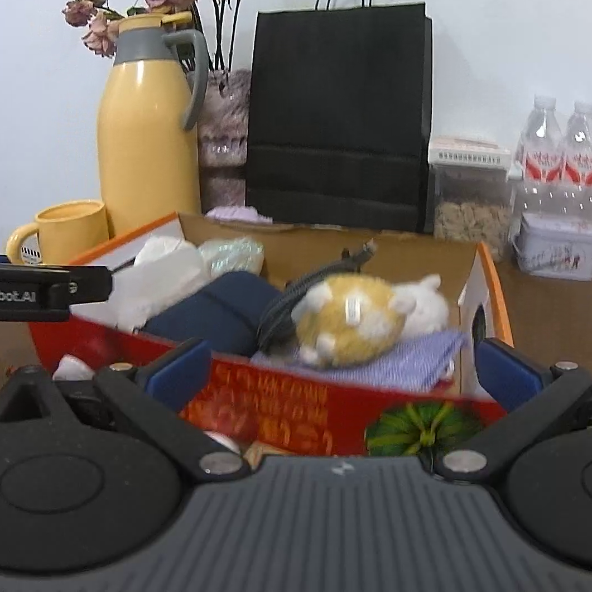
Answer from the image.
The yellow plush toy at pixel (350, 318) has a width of 5 centimetres.
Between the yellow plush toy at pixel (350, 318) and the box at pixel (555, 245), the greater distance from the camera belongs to the box.
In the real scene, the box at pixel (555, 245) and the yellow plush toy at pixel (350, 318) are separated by 35 centimetres, point to point.
